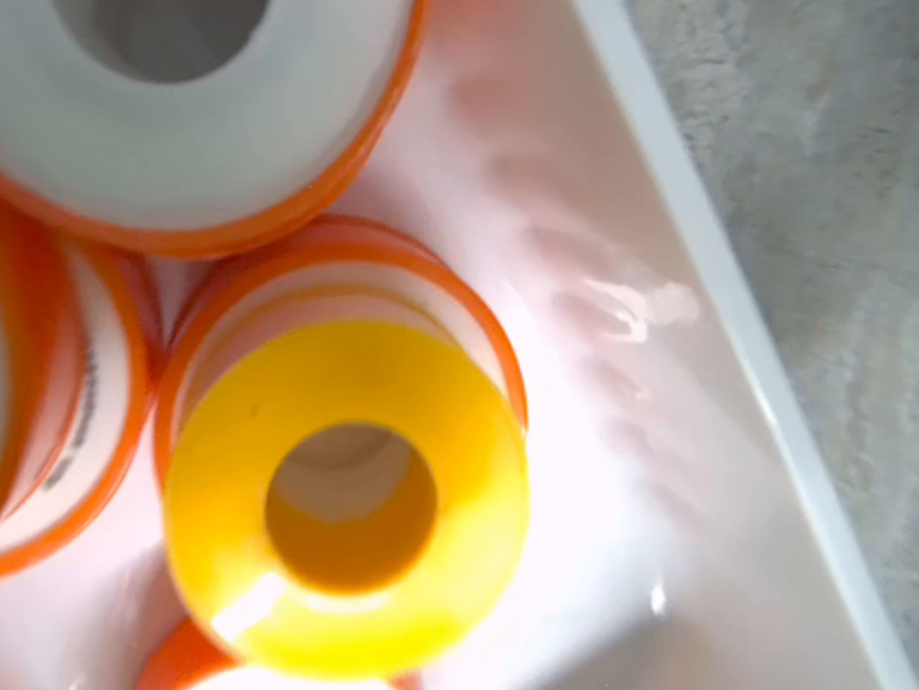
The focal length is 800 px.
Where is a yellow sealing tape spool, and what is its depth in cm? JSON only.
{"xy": [331, 597], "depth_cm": 13.0}
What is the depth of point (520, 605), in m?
0.19
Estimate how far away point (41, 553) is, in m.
0.14
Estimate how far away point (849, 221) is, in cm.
18.2
